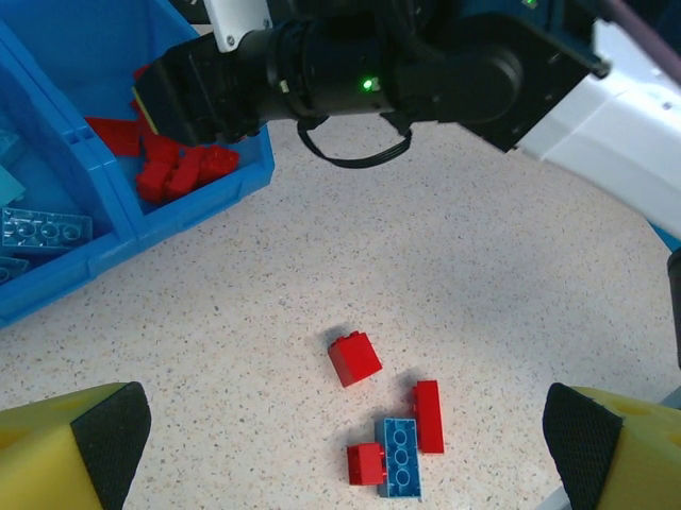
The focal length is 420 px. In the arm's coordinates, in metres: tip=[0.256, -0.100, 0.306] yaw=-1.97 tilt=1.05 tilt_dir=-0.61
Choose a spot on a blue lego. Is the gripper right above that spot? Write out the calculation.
Blue lego: pixel (36, 233)
Spot straight below the gripper: (226, 472)
Offset right in the picture ~ -0.184 m
Offset up in the picture ~ 0.170 m
Picture right, in the arm's axes = (cos(yaw), sin(yaw)) = (cos(-1.97), sin(-1.97)) = (-0.389, -0.921)
Picture up, in the arm's axes = (-sin(yaw), cos(yaw)) = (0.921, -0.389)
Move = offset right * picture right + offset up * picture up = -0.184 * (-0.389, -0.921) + 0.170 * (0.921, -0.389) = (0.228, 0.103) m
Target = tip + move = (0.256, -0.100) + (0.228, 0.103) = (0.484, 0.003) m
Length of the move = sqrt(0.228**2 + 0.103**2) = 0.250 m
Lined up (within 0.02 m)? 0.250 >= 0.02, so no
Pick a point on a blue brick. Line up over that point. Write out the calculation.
Blue brick: pixel (13, 148)
Spot straight below the gripper: (226, 472)
Offset right in the picture ~ -0.237 m
Offset up in the picture ~ 0.260 m
Picture right, in the arm's axes = (cos(yaw), sin(yaw)) = (cos(-1.97), sin(-1.97)) = (-0.389, -0.921)
Picture up, in the arm's axes = (-sin(yaw), cos(yaw)) = (0.921, -0.389)
Move = offset right * picture right + offset up * picture up = -0.237 * (-0.389, -0.921) + 0.260 * (0.921, -0.389) = (0.332, 0.117) m
Target = tip + move = (0.256, -0.100) + (0.332, 0.117) = (0.588, 0.017) m
Length of the move = sqrt(0.332**2 + 0.117**2) = 0.352 m
Lined up before moving (within 0.02 m)? 0.352 >= 0.02, so no
